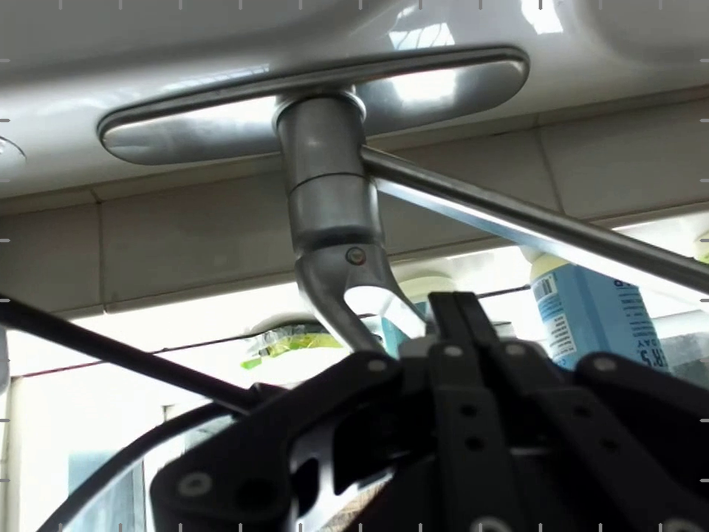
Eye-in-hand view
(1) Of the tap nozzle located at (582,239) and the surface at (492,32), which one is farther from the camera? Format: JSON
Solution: {"answer": "surface at (492,32)"}
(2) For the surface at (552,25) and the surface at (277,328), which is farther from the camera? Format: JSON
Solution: {"answer": "surface at (277,328)"}
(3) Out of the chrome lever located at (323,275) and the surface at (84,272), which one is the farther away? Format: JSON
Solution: {"answer": "surface at (84,272)"}
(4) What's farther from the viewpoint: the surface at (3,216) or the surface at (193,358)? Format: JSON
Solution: {"answer": "surface at (193,358)"}
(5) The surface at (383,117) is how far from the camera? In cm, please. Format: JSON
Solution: {"answer_cm": 32.4}
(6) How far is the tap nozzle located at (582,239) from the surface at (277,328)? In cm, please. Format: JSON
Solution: {"answer_cm": 24.9}
